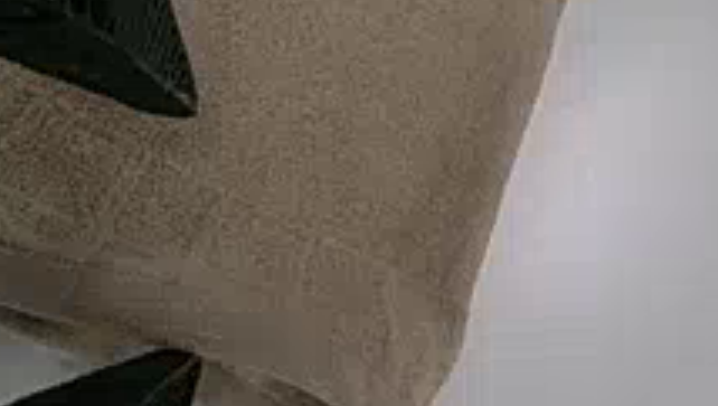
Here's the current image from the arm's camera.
1. Please compare point column 374, row 206 and point column 65, row 142 and say which is nearer to the camera.
Point column 65, row 142 is the nearer one.
2. how much further is point column 578, row 243 than point column 347, row 98 from the cam
Give it in cm.
About 5.8 centimeters further away.
3. Let me know the depth of point column 427, row 85. Give it in cm.
Around 29.8 centimeters.
4. For this image, determine the depth of point column 112, row 307. Give it in cm.
Roughly 22.9 centimeters from the viewpoint.
